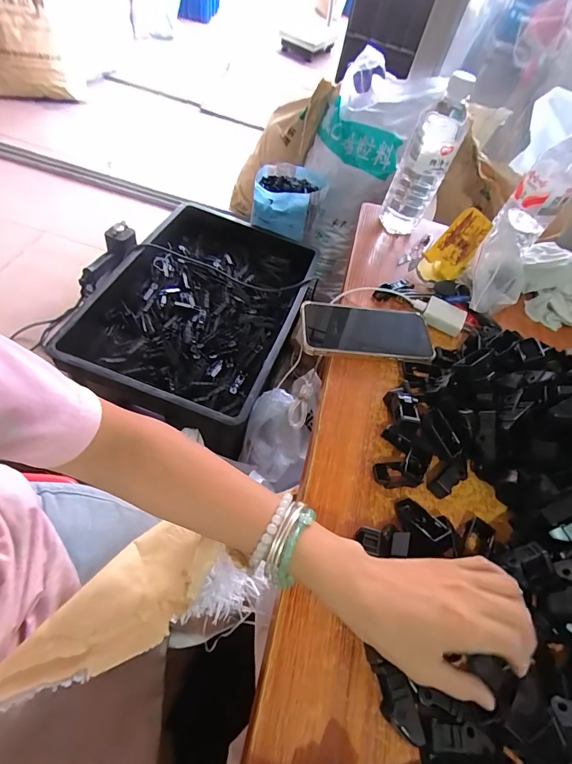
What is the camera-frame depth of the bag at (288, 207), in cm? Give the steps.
Edge pixels: (300, 166), (274, 234)
Physical size across the view ≈ 20.5 cm
Apparent size = √((300 - 274)² + (234 - 166)²) = 73 px
Focal length ≈ 380 px
Distance from the camera = focal length × physical size / apparent size = 380 × 20.5 / 73 = 106.7 cm
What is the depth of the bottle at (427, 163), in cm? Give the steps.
Edge pixels: (468, 72), (391, 234)
Physical size across the view ≈ 26.3 cm
Apparent size = √((468 - 391)² + (234 - 72)²) = 179 px
Distance from the camera = focal length × physical size / apparent size = 380 × 26.3 / 179 = 55.8 cm
